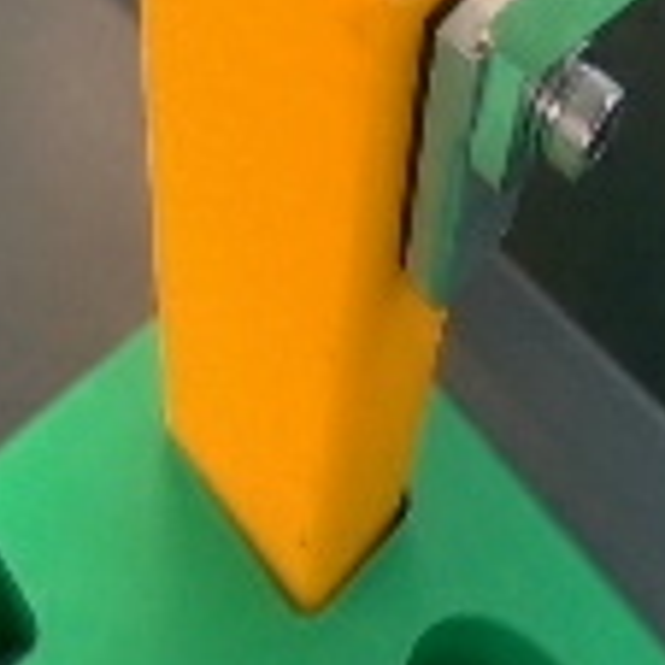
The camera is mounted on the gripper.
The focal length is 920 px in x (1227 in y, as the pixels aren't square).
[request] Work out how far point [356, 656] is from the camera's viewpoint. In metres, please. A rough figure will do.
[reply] approximately 0.19 m
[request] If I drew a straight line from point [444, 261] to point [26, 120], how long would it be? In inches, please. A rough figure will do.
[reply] approximately 9 in
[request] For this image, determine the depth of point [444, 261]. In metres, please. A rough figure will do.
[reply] approximately 0.13 m
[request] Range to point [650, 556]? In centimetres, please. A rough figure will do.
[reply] approximately 26 cm
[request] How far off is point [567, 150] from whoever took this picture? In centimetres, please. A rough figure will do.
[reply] approximately 11 cm
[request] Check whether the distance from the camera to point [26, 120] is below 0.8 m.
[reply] yes
